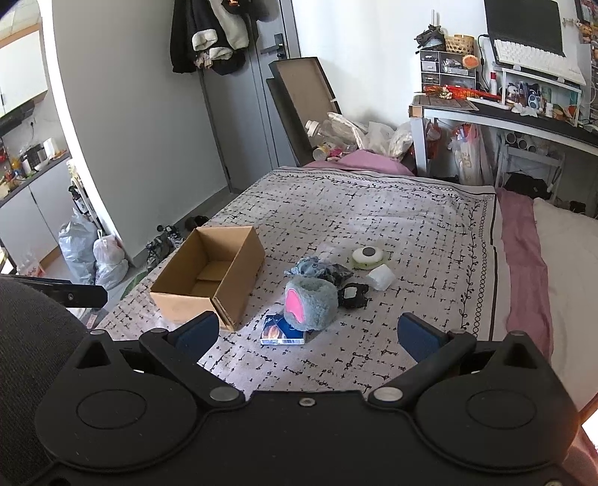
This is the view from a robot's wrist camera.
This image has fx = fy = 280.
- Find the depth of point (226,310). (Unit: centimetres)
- About 45.0 centimetres.
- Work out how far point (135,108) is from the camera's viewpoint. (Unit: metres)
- About 1.234 metres.
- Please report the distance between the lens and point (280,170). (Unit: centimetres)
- About 101.6 centimetres.
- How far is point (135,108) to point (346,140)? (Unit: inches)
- About 47.6 inches.
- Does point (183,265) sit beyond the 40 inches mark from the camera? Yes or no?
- No.
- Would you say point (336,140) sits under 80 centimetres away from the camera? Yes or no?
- No.
